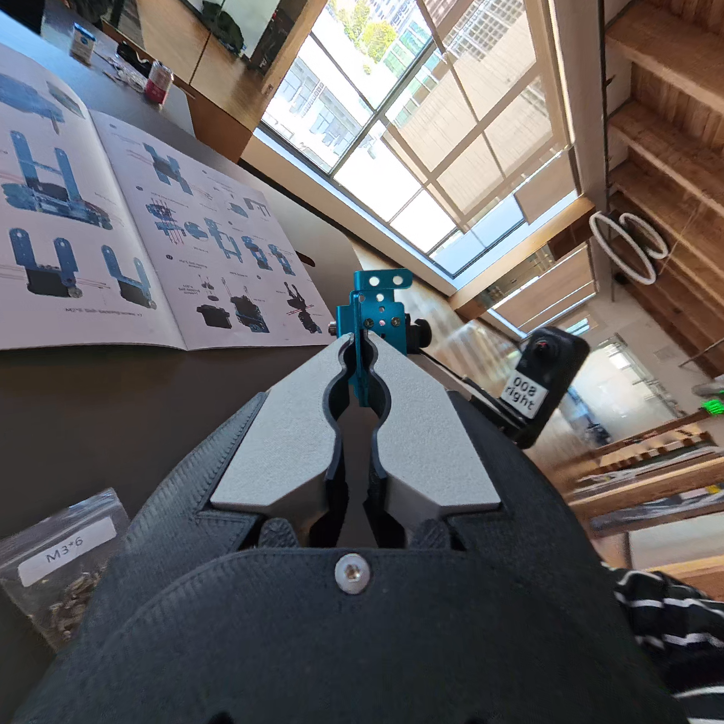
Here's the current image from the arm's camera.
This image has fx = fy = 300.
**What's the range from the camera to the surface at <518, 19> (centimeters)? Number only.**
294.5

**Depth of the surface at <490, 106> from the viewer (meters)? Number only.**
3.594

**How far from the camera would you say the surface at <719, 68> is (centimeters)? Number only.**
245.9

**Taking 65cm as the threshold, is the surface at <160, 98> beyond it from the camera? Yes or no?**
yes

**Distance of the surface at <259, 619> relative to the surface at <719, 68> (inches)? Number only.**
176.6

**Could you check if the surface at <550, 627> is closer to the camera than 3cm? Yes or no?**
no

